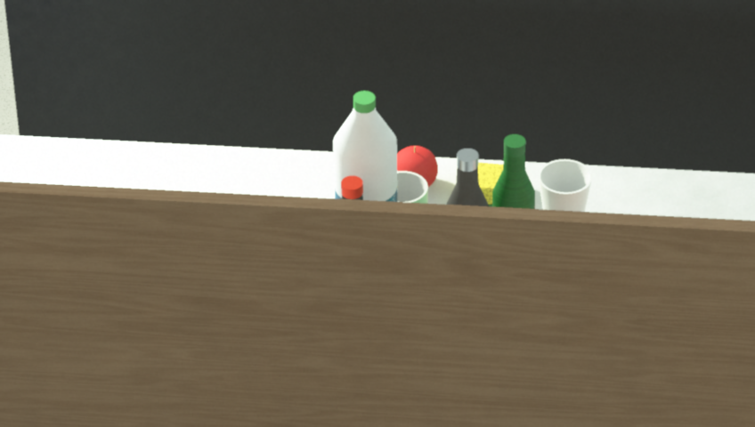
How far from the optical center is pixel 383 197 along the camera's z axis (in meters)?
4.448

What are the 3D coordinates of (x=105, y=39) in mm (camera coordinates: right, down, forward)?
(-430, -275, 5062)

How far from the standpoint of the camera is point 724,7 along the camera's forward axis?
4904 mm

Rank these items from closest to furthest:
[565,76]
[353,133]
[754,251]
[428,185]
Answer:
1. [754,251]
2. [353,133]
3. [428,185]
4. [565,76]

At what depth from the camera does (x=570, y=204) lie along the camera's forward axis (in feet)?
15.041

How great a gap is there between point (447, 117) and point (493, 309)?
129.2 centimetres

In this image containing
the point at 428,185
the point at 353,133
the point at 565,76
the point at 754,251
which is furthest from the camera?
the point at 565,76

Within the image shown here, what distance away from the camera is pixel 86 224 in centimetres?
380.9

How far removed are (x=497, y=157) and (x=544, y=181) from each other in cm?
52.0

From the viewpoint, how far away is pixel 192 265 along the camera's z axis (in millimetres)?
3835

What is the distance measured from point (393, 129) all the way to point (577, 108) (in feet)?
0.978

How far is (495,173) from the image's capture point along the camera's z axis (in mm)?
4681

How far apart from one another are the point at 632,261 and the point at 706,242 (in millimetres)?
92

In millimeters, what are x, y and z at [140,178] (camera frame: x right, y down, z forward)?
(-352, -52, 4742)

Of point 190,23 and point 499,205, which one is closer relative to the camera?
point 499,205

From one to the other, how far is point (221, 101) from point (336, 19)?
260 millimetres

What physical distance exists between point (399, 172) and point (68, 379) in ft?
2.588

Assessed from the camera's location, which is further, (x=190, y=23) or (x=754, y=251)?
(x=190, y=23)

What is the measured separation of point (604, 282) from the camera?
3789mm

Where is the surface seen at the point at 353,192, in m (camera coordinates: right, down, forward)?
(-0.032, -0.029, 4.359)

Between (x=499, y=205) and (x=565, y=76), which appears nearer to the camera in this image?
(x=499, y=205)

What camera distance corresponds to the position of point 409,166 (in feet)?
15.321

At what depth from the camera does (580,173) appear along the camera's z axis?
15.175 ft
